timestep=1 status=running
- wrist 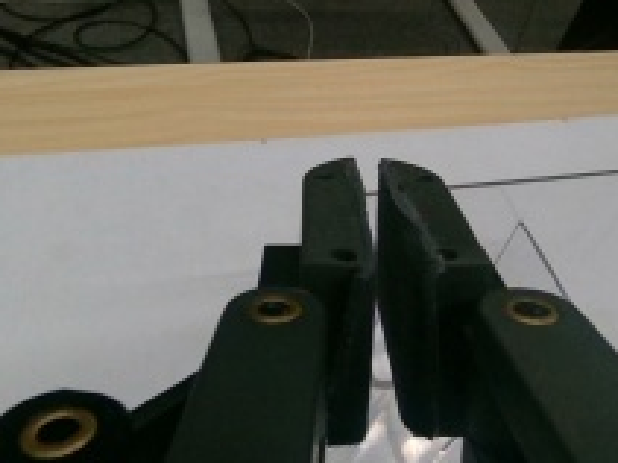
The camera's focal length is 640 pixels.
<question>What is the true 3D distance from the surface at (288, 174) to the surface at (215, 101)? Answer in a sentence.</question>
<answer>The straight-line distance between the surface at (288, 174) and the surface at (215, 101) is 3.6 in.</answer>
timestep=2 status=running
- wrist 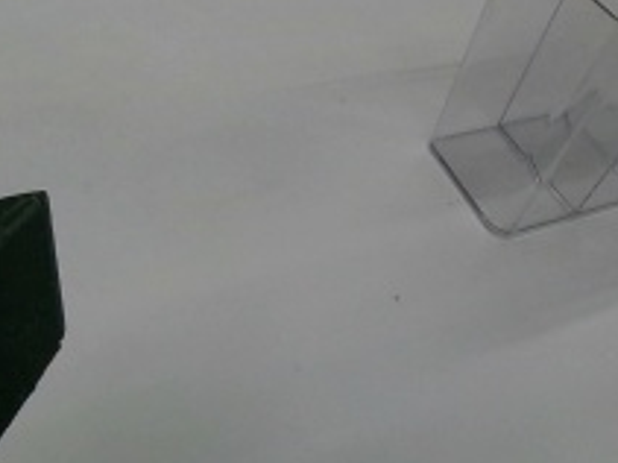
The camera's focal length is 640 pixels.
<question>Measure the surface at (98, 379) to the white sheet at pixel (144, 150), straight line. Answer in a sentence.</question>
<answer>The actual distance between the surface at (98, 379) and the white sheet at pixel (144, 150) is close to 3.9 in.</answer>
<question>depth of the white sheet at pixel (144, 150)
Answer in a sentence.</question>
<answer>The distance from the camera to the white sheet at pixel (144, 150) is 10.2 in.</answer>
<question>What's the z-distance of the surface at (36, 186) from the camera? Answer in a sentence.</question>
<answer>The camera is separated from the surface at (36, 186) by 9.4 in.</answer>
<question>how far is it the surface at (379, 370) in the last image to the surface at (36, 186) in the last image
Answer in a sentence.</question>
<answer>The straight-line distance between the surface at (379, 370) in the last image and the surface at (36, 186) in the last image is 5.6 in.</answer>
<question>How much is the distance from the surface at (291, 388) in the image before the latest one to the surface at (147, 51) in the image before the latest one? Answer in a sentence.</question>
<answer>The real-world distance between the surface at (291, 388) in the image before the latest one and the surface at (147, 51) in the image before the latest one is approximately 57.3 in.</answer>
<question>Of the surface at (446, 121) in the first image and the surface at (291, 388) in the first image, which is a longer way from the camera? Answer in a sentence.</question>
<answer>Between the surface at (446, 121) in the first image and the surface at (291, 388) in the first image, the greater distance from the camera belongs to the surface at (446, 121) in the first image.</answer>
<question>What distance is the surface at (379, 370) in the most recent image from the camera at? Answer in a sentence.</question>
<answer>Relative to the camera, the surface at (379, 370) in the most recent image sits at a depth of 8.4 in.</answer>
